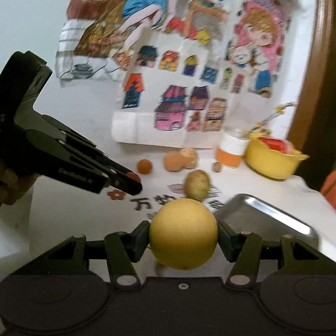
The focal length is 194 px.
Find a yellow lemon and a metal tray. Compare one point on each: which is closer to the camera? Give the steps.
Yellow lemon: pixel (183, 233), depth ≈ 11.3 cm
Metal tray: pixel (279, 217), depth ≈ 36.2 cm
Compare the depths: 11.3 < 36.2
Answer: yellow lemon
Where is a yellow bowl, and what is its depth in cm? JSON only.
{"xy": [271, 160], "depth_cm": 50.5}
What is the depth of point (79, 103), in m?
0.327
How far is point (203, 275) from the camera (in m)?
0.215
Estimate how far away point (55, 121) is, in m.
0.194
